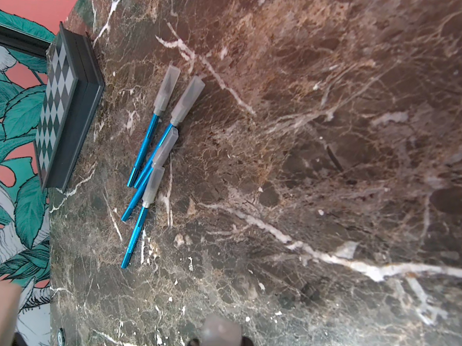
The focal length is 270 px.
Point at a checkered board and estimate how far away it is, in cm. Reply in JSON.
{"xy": [76, 79], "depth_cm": 36.2}
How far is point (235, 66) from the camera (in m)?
0.209
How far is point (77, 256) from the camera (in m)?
0.476
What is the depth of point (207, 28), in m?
0.232
